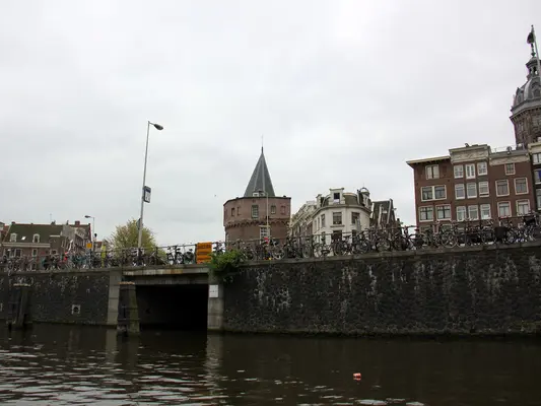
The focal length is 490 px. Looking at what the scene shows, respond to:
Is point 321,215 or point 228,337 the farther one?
point 321,215

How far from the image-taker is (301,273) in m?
26.7

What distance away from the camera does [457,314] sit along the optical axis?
73.6 feet

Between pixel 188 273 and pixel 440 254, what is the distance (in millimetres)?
15140

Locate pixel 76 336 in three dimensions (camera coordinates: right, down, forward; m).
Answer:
(-10.46, 7.21, 26.12)

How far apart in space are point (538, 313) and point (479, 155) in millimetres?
46840

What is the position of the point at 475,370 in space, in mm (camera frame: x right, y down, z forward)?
(5706, 4677, 13529)

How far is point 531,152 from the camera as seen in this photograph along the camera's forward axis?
62.0 meters

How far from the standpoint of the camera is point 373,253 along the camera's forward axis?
2503 cm

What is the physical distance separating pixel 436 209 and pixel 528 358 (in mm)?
51415

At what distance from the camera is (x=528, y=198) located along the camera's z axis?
6042 centimetres

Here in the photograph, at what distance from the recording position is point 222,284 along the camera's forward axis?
2891 centimetres

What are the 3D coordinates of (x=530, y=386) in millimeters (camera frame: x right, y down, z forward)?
(5963, 4206, 11163)

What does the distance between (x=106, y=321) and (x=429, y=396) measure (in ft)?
90.7

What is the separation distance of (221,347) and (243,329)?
7.15 meters

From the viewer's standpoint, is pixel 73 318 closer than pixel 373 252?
No

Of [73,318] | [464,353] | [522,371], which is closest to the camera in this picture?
[522,371]

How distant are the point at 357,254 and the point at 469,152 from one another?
45354 millimetres

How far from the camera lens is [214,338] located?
2559cm

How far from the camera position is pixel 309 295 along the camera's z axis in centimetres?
2623

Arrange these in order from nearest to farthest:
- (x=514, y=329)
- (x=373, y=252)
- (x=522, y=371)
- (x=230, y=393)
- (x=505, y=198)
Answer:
(x=230, y=393)
(x=522, y=371)
(x=514, y=329)
(x=373, y=252)
(x=505, y=198)

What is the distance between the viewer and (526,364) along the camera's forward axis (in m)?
14.3
